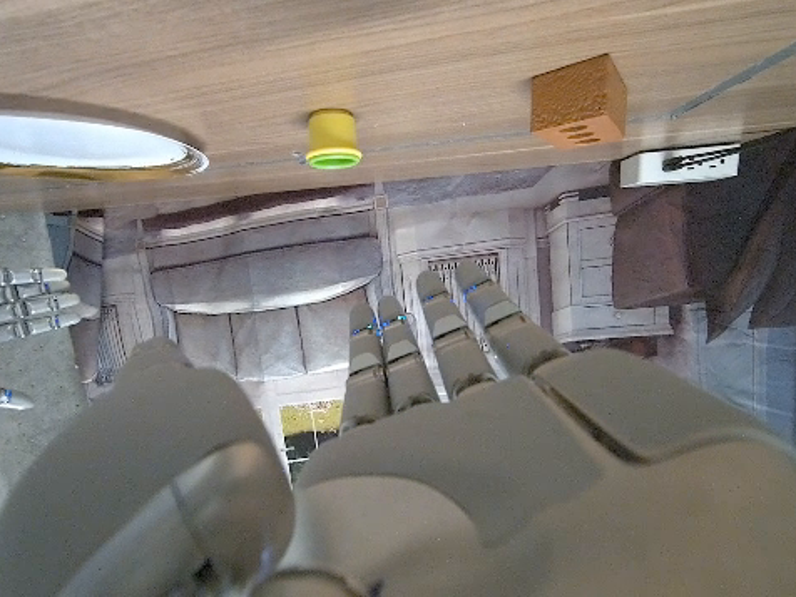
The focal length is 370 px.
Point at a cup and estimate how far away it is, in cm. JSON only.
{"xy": [333, 137], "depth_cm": 35.0}
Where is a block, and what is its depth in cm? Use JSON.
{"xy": [577, 101], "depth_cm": 28.9}
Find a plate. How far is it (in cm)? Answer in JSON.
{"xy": [32, 141], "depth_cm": 37.1}
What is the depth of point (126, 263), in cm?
92.6
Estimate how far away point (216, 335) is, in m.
0.91
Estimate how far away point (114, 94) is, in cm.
27.8
